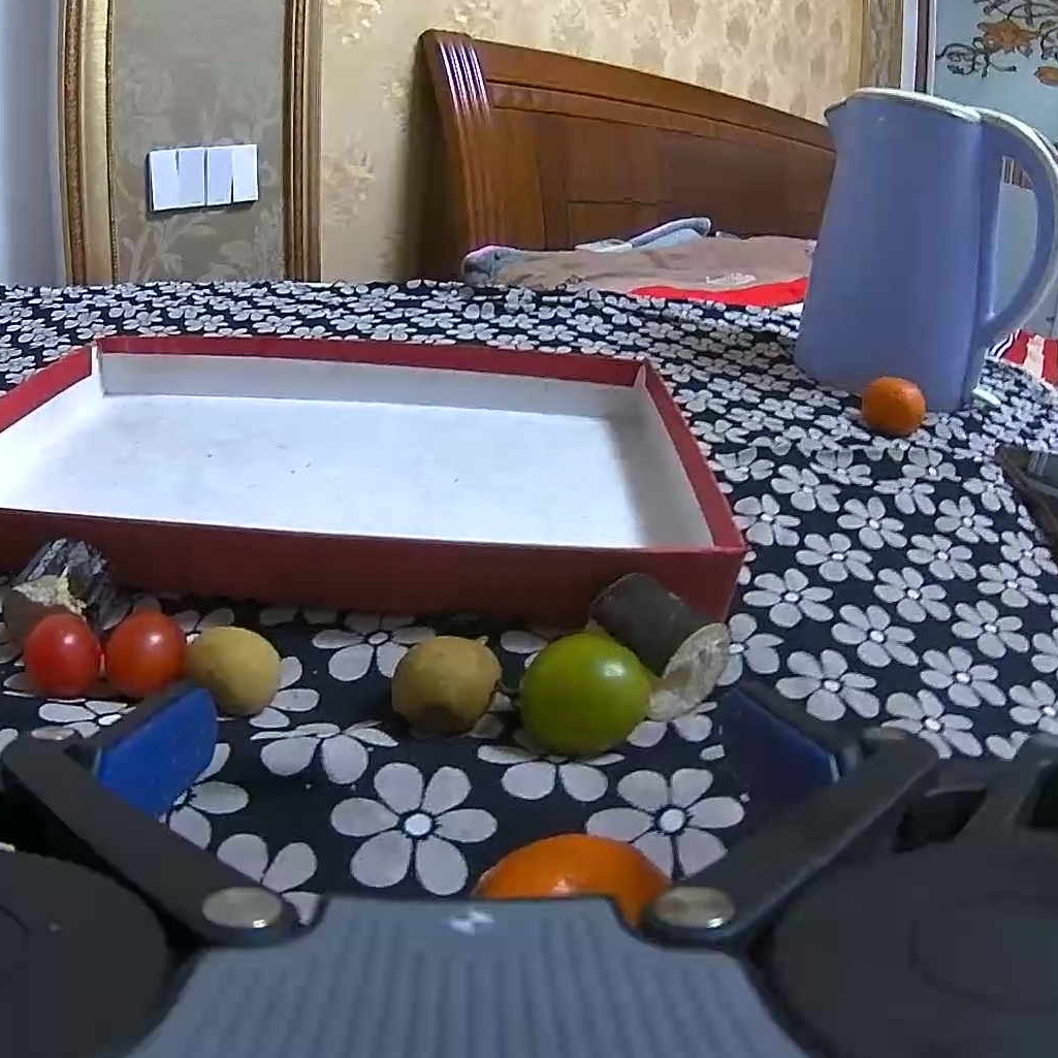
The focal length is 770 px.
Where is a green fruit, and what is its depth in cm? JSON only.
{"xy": [585, 692], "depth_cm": 19.6}
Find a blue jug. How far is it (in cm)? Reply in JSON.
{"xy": [901, 291], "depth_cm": 47.5}
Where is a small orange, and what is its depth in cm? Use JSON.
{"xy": [895, 407], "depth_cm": 43.1}
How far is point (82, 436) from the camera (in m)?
0.369
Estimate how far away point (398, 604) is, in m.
0.253
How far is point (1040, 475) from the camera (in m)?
0.370
